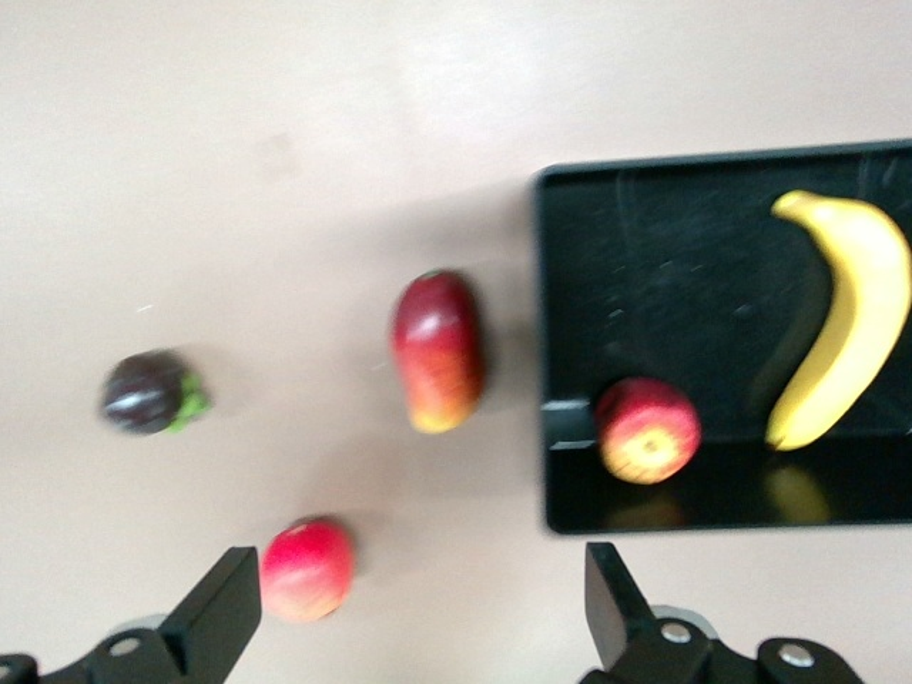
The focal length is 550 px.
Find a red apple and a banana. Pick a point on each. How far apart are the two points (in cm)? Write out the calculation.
Red apple: at (647, 421), depth ≈ 38.1 cm
Banana: at (862, 245), depth ≈ 34.5 cm
Offset in the image plane ≈ 16.9 cm
Depth offset = 38.1 - 34.5 = 3.6 cm
Total distance = √(offset in the image plane² + depth offset²) = √(16.9² + 3.6²) = 17.3 cm
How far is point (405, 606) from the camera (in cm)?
53.0
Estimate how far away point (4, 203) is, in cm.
40.8
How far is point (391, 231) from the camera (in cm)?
40.0
